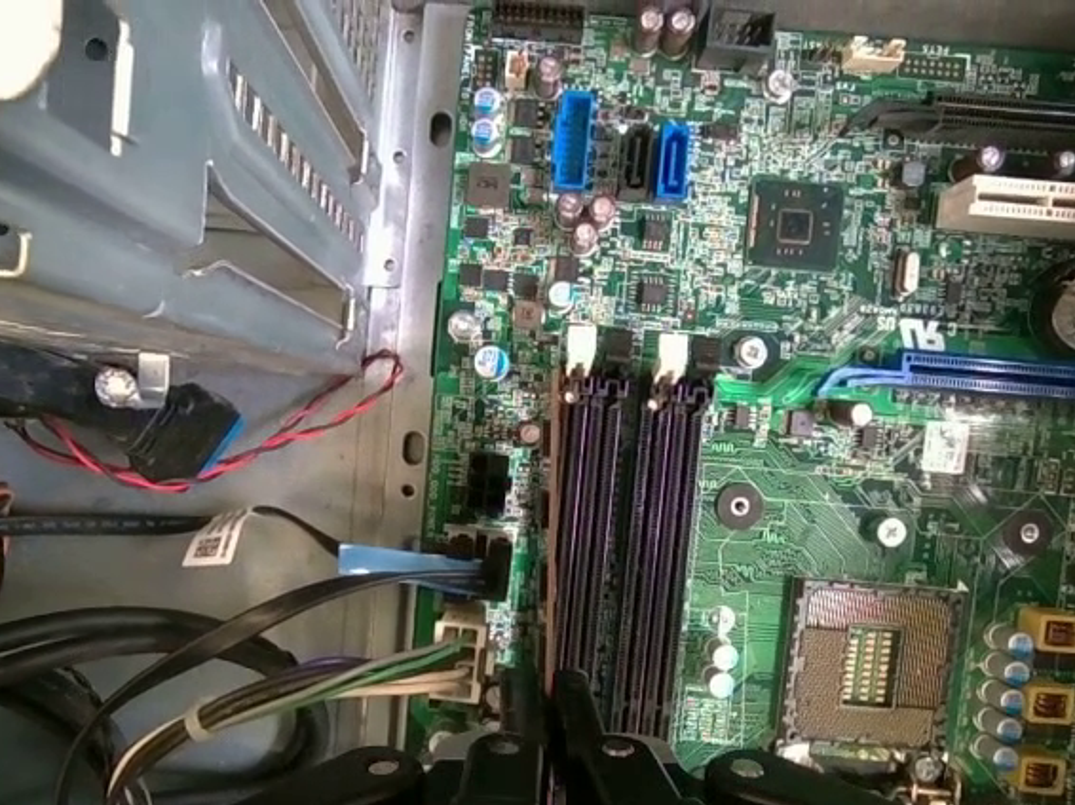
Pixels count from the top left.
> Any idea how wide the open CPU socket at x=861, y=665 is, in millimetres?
That'd be about 43 millimetres.
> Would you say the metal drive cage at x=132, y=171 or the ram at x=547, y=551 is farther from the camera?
The ram is more distant.
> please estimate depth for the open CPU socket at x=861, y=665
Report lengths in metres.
Somewhere near 0.193 metres.
